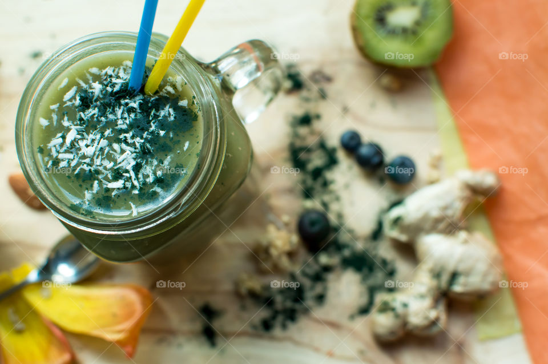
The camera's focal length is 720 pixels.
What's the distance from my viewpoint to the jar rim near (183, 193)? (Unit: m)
That's 0.254 m.
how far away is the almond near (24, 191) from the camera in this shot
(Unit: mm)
Roughly 326 mm from the viewpoint.
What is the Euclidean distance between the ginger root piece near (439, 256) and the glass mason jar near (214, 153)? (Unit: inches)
Approximately 4.7 in.
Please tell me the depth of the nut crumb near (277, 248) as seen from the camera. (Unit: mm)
322 mm.
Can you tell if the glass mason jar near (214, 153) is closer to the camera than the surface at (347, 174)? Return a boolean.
True
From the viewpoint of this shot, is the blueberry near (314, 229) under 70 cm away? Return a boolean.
True
